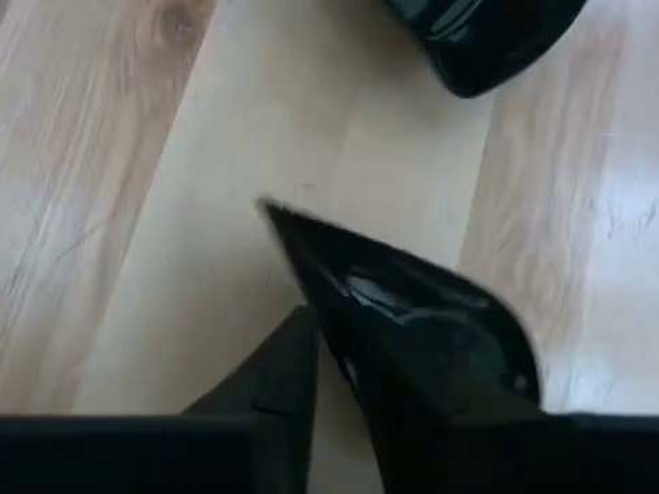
- sensor-to-spot at pixel (x=613, y=368) distance: 14.9 cm
- the spot at pixel (x=69, y=356) ↔ the spot at pixel (x=73, y=342) distance: 0.3 cm
- camera depth of the spot at pixel (x=400, y=360): 7.6 cm
- estimated depth of the spot at pixel (x=69, y=356): 9.5 cm
- depth to the spot at pixel (x=301, y=212): 11.7 cm
- distance from camera to the spot at pixel (x=73, y=342): 9.6 cm
